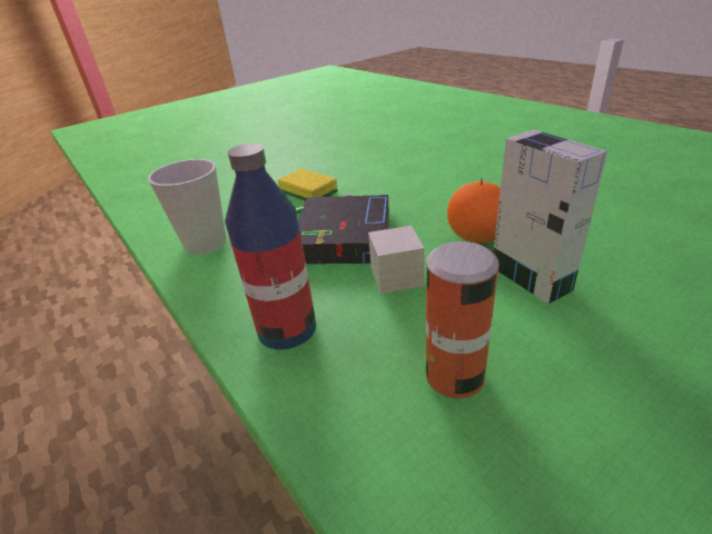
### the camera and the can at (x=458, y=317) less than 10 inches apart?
No

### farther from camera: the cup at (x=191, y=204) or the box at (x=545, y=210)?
The cup

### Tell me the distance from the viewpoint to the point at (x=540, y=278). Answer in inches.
18.8 inches

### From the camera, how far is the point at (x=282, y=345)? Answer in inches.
17.9 inches

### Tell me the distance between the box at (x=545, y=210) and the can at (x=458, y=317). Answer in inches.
7.1 inches

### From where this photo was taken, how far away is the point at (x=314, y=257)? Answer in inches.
22.7 inches

